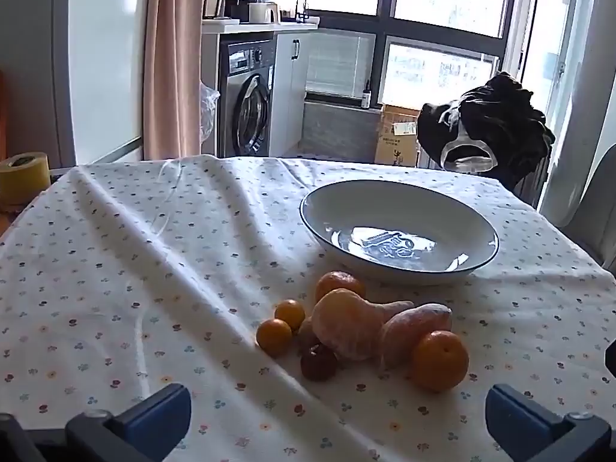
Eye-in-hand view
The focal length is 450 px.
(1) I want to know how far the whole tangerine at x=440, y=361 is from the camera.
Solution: 29.2 cm
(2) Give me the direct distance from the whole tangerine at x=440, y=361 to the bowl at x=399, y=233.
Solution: 23.0 cm
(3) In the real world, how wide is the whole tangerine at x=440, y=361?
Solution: 4.2 cm
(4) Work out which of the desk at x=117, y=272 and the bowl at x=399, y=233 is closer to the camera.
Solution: the desk
